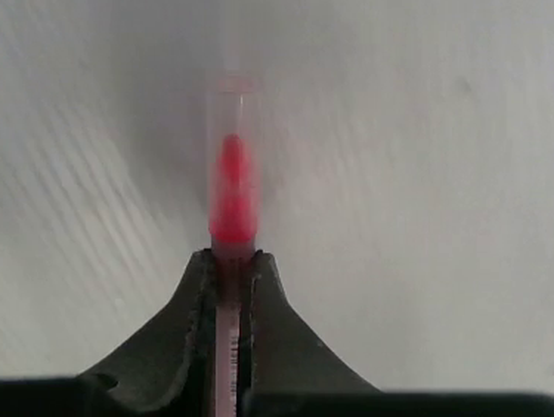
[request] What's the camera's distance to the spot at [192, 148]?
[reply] ~15.0cm.
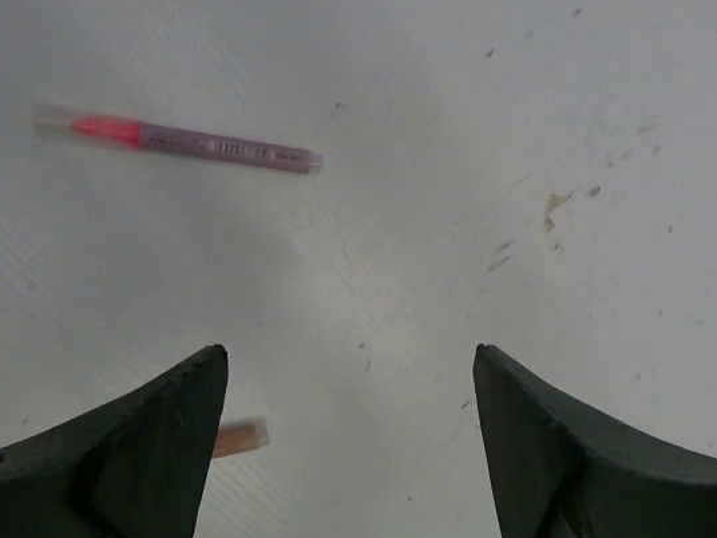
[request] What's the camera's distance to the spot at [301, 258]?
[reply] ~26.3cm.
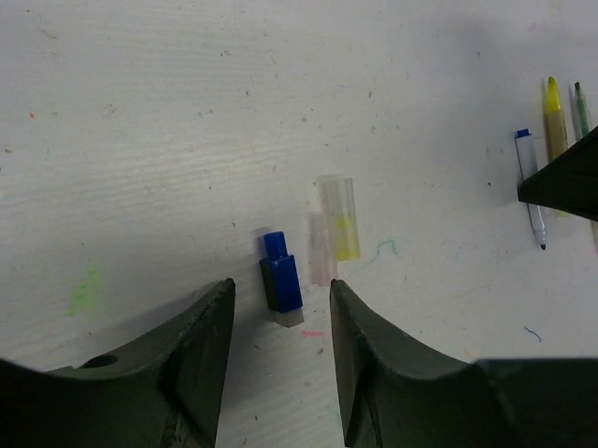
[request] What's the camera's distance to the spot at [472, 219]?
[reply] ~22.9cm.
